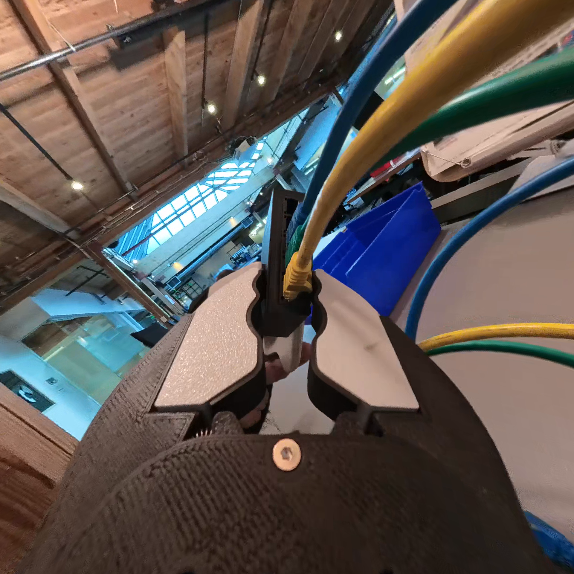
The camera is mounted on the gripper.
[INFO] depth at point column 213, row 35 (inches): 130
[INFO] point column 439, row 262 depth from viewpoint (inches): 5
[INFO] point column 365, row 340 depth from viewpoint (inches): 3
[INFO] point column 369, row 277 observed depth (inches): 14
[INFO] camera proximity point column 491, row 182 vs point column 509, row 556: point column 509, row 556
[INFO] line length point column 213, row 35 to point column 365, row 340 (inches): 190
